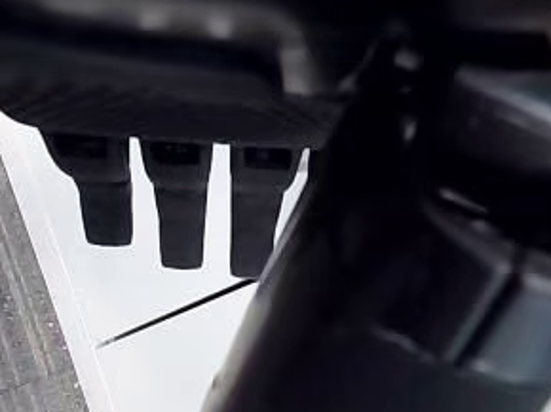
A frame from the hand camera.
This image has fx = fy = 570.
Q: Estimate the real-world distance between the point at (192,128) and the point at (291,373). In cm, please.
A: 4.0 cm
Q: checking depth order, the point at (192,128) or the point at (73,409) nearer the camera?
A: the point at (192,128)
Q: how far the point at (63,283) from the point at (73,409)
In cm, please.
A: 14.3 cm
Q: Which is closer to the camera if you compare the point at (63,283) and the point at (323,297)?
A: the point at (323,297)
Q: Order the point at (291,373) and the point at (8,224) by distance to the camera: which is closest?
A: the point at (291,373)
